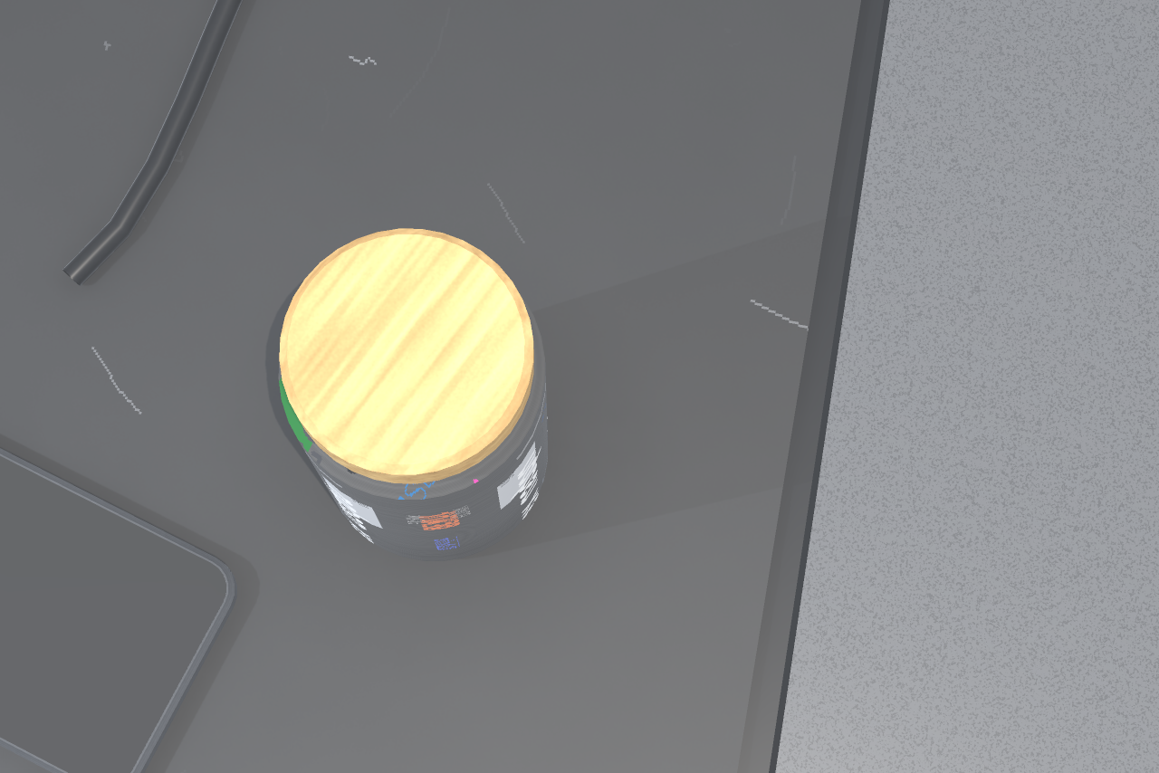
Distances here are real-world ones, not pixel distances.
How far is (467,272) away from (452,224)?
0.135 m

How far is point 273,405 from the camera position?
609mm

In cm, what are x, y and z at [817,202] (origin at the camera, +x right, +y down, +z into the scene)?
(6.9, -5.4, 62.4)

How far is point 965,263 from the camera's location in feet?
4.282

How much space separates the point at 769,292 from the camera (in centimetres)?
61.8

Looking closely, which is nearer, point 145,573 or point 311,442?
point 311,442

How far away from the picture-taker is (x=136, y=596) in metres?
0.588

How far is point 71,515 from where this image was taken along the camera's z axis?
593 millimetres

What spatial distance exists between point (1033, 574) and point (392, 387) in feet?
2.777

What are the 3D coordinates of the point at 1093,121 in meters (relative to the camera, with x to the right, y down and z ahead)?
(0.318, -0.164, 1.326)

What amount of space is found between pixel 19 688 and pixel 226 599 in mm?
60

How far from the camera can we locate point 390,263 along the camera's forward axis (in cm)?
48.9

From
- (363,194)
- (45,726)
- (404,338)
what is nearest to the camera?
(404,338)

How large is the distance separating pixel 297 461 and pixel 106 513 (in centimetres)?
5.5

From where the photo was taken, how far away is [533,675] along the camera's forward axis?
1.944 feet

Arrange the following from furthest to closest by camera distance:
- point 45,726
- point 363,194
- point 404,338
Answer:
point 363,194 → point 45,726 → point 404,338

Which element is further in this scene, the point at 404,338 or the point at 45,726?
the point at 45,726

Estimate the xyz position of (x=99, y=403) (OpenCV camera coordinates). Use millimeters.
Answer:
(-137, 5, 609)

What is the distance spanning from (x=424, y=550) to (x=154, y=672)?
82 mm

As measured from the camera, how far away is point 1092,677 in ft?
4.099

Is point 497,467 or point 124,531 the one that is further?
point 124,531

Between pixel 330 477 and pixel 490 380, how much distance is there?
2.01 inches

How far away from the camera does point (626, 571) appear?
599 mm
